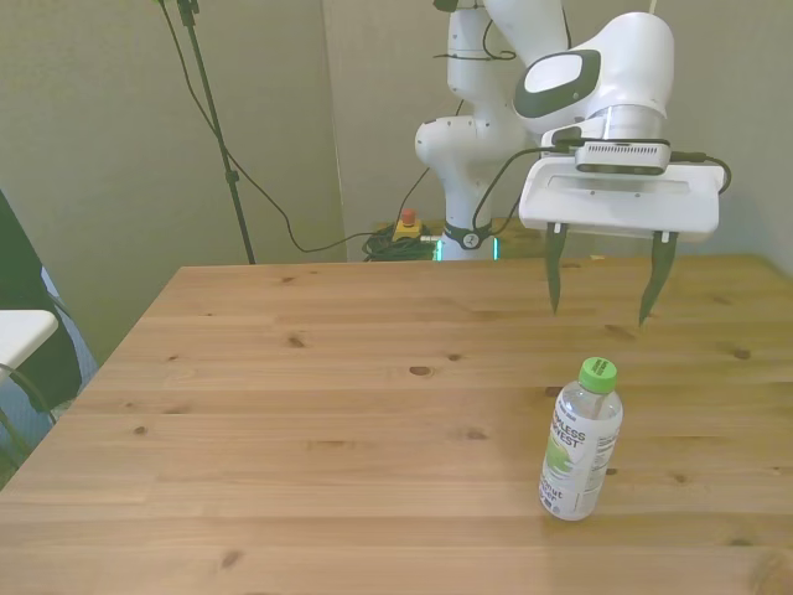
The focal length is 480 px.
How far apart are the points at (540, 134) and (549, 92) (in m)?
0.060
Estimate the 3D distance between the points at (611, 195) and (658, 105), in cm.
10.4
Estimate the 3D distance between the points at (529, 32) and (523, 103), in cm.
19.1
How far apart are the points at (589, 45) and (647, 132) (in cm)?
14.4
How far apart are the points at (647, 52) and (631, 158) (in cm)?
11.7
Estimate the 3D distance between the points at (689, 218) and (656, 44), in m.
0.197
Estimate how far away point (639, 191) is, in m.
0.515
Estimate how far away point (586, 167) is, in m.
0.537
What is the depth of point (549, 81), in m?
0.568
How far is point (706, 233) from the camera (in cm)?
49.4
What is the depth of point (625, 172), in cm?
52.5
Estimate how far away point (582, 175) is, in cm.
54.2
